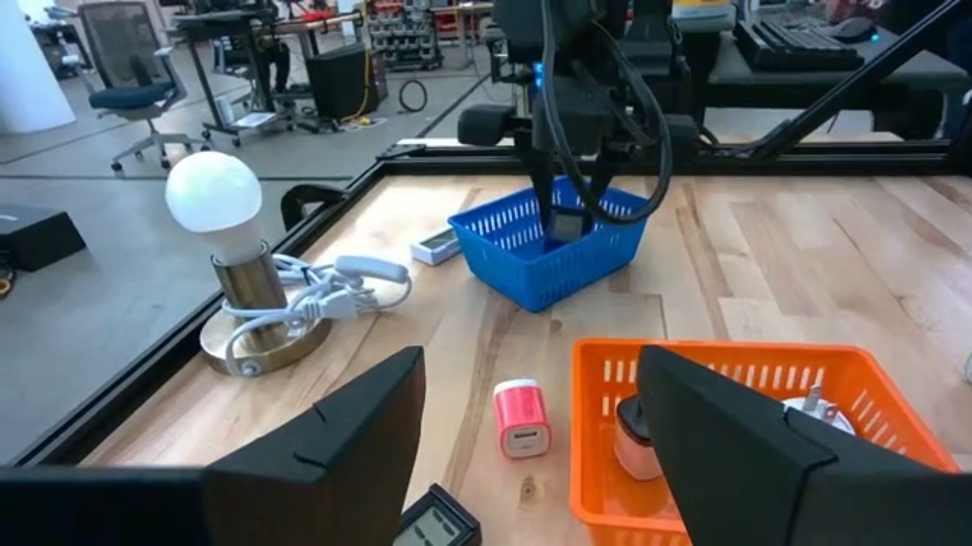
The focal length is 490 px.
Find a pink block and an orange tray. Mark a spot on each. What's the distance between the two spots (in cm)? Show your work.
Pink block: pixel (523, 420), depth ≈ 26.9 cm
Orange tray: pixel (747, 354), depth ≈ 25.9 cm
Offset in the image plane ≈ 12.4 cm
Depth offset = 26.9 - 25.9 = 1.0 cm
Distance = √(offset in the image plane² + depth offset²) = √(12.4² + 1.0²) = 12.4 cm
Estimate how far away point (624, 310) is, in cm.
39.5
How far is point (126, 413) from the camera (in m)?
0.332
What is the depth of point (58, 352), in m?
1.932
